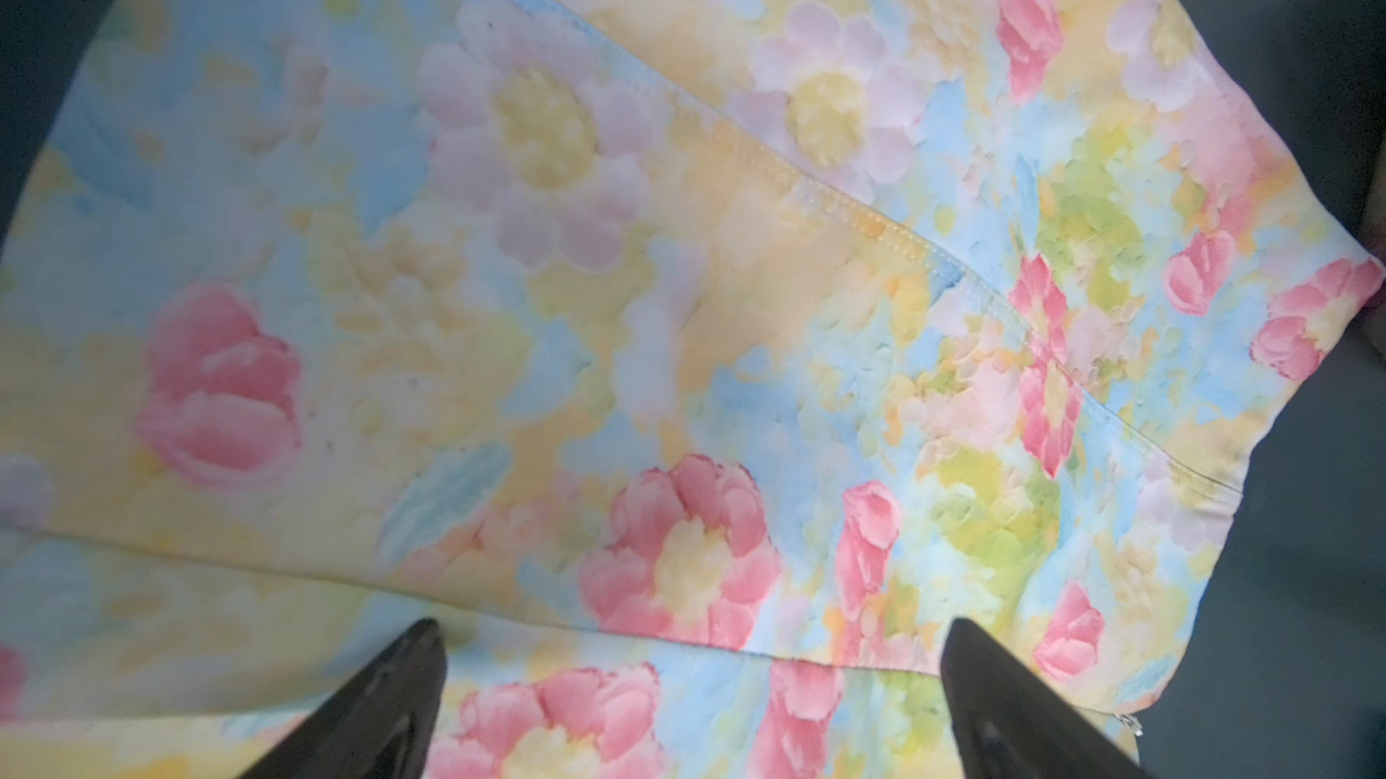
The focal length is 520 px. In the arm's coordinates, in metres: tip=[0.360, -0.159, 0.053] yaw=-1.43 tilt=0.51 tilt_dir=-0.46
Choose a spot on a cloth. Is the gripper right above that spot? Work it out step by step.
Cloth: pixel (691, 303)
Spot straight below the gripper: (654, 595)
Error right in the image: about 0.011 m
Error up in the image: about 0.063 m
Image right, in the arm's axes = (cos(yaw), sin(yaw)) = (cos(-1.43), sin(-1.43)) = (0.140, -0.990)
Image up, in the arm's axes = (-sin(yaw), cos(yaw)) = (0.990, 0.140)
Move = error right * image right + error up * image up = 0.011 * (0.140, -0.990) + 0.063 * (0.990, 0.140) = (0.064, -0.002) m
New position = tip + move = (0.360, -0.159) + (0.064, -0.002) = (0.424, -0.161) m
Distance to move = sqrt(0.064^2 + (-0.002)^2) = 0.064 m
Lined up (within 0.02 m)? 0.064 >= 0.02, so no
